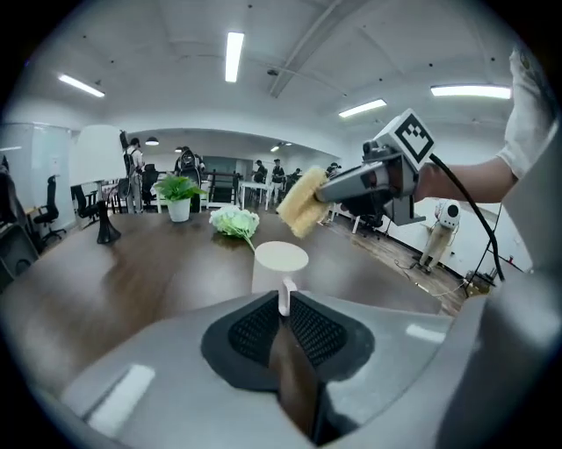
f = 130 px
**Question:** Does the surface at (378, 221) or the surface at (346, 166) sit farther from the camera?
a: the surface at (346, 166) b: the surface at (378, 221)
**Answer:** a

**Question:** From the camera, how far is the surface at (185, 215)?
a: 0.11 m b: 0.23 m c: 0.51 m d: 1.10 m
**Answer:** c

**Question:** Of the two, the surface at (340, 242) and the surface at (197, 137), which is closest to the camera?
a: the surface at (340, 242) b: the surface at (197, 137)
**Answer:** a

**Question:** I need to know: is the surface at (193, 207) over 5 m from the camera?
a: Yes b: No
**Answer:** b

**Question:** Could you tell me how far apart the surface at (197, 137) and the surface at (378, 221) really are?
a: 1.82 m b: 3.16 m c: 5.49 m d: 9.54 m
**Answer:** c

